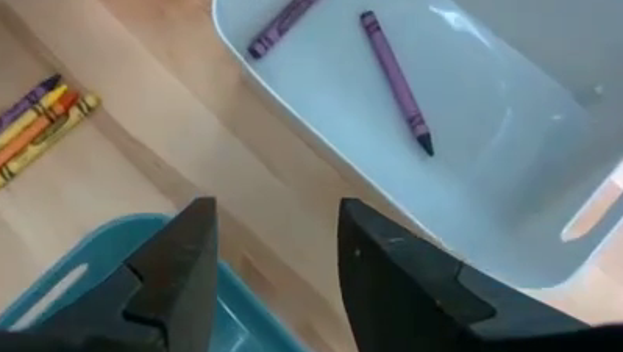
Q1. how much further back is the spot at (153, 66) compared to the spot at (520, 296)
A1. 22.9 centimetres.

Q2. From the viewpoint of this shot, is the white bin @ (477, 68) under 10 centimetres away? (Y/N)
A2. N.

Q3. What's the camera depth reading for the spot at (567, 111)?
A3. 30.6 centimetres.

Q4. The spot at (116, 277) is how far from the camera?
A4. 6.9 centimetres.

Q5. How far apart, point to point, are the spot at (567, 111) and the white bin @ (477, 68)?
A5. 5.4 centimetres.

Q6. Say the depth of the spot at (224, 97).
A6. 30.2 centimetres.

